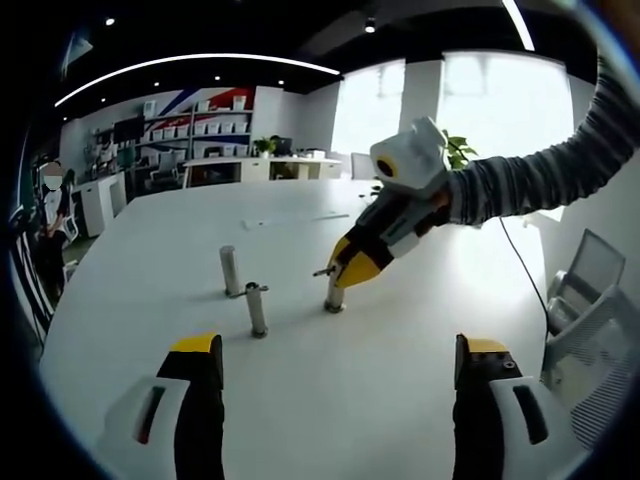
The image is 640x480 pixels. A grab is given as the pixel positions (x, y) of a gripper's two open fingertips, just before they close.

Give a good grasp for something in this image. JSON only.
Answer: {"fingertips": [[214, 273], [246, 269]]}

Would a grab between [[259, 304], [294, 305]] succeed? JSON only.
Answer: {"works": false, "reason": "finger_hits_object"}

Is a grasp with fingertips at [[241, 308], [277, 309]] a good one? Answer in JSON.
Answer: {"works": true}

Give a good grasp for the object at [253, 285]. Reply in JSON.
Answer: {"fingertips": [[247, 318], [268, 300]]}

